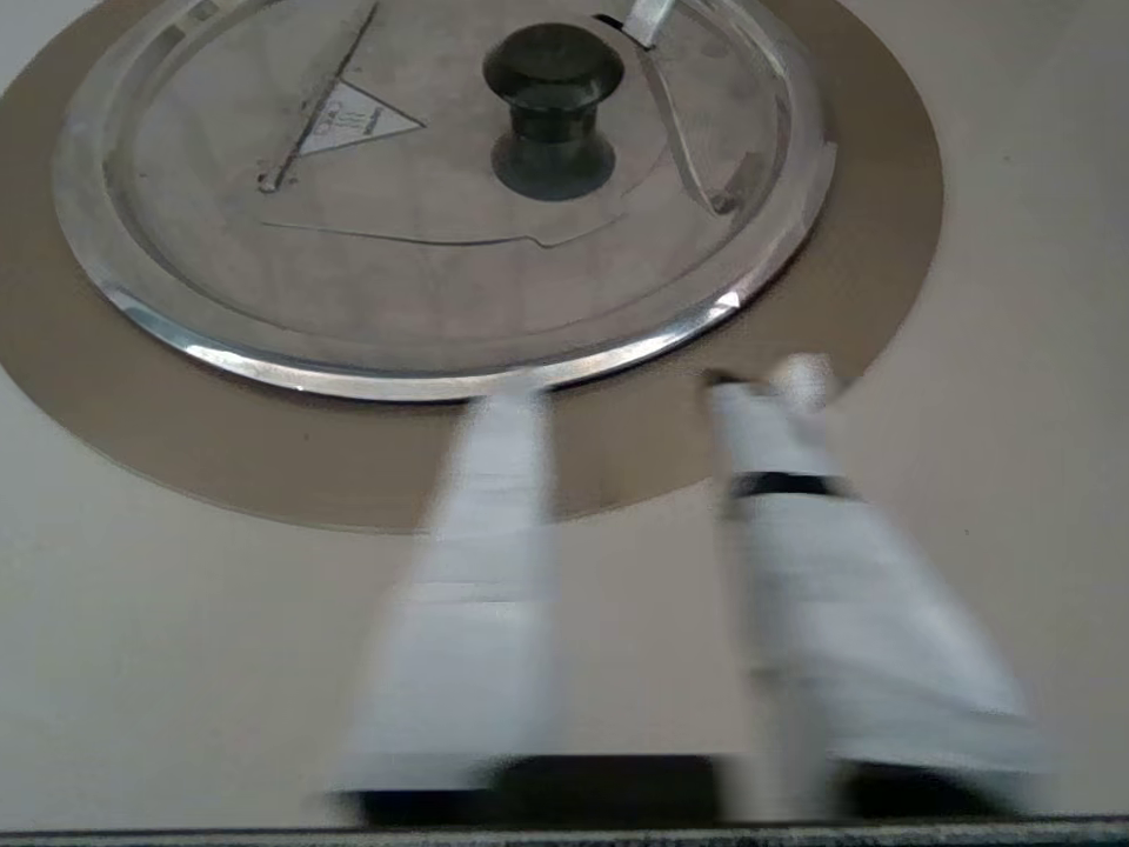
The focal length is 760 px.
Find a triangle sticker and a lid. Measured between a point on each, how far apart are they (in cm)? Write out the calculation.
Triangle sticker: pixel (351, 118), depth ~ 25.1 cm
Lid: pixel (421, 260), depth ~ 21.6 cm
Gap in the image plane ~ 6.3 cm
Depth gap = 25.1 - 21.6 = 3.5 cm
Total distance = sqrt(gap in the image plane**2 + depth gap**2) = sqrt(6.3**2 + 3.5**2) = 7.2 cm
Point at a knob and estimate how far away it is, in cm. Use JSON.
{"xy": [554, 107], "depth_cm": 22.6}
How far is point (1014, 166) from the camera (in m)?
0.239
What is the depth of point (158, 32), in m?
0.268
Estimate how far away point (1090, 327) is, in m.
0.201
